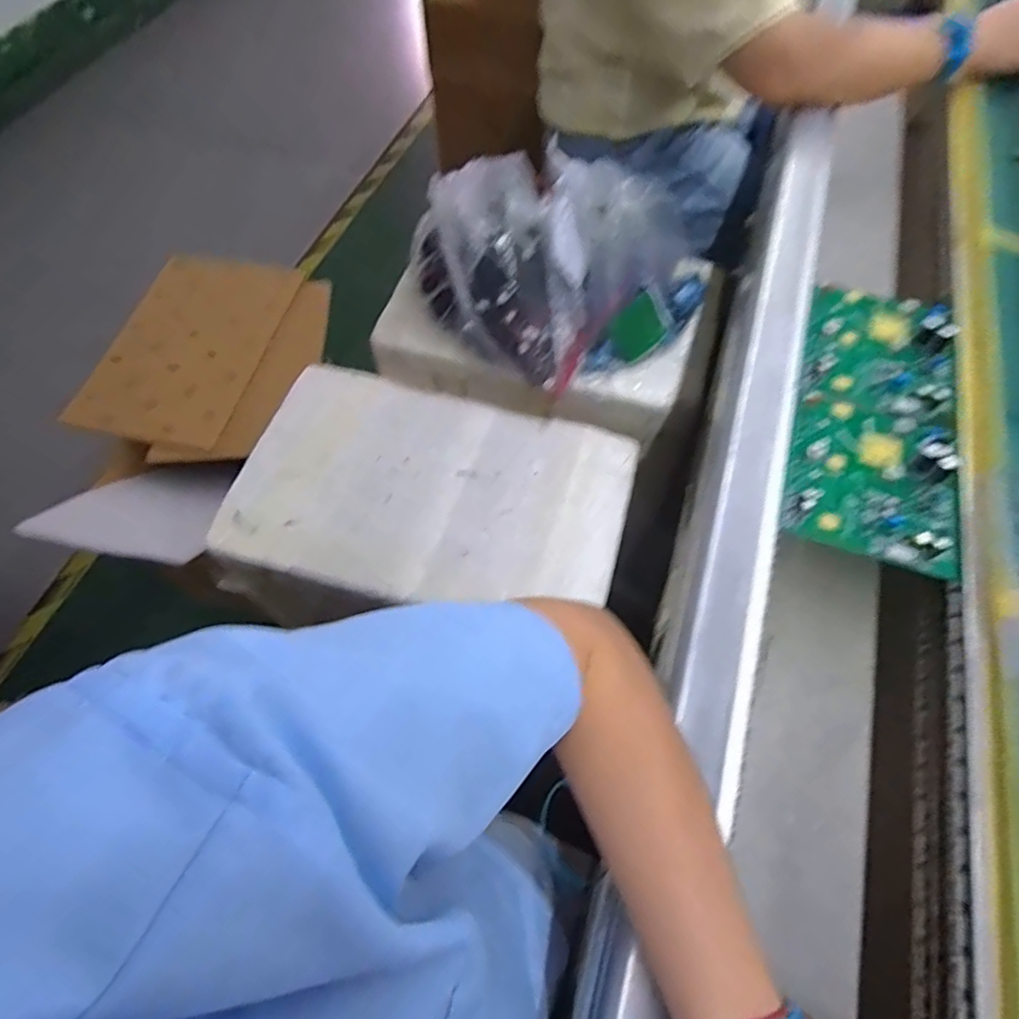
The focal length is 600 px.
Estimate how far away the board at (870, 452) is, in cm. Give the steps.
Edges: (870, 294), (870, 558)
Real size ≈ 20.5 cm
Apparent size = 558 − 294 = 264 px
Depth = focal length × real size ÷ apparent size = 600 × 20.5 ÷ 264 = 46.6 cm
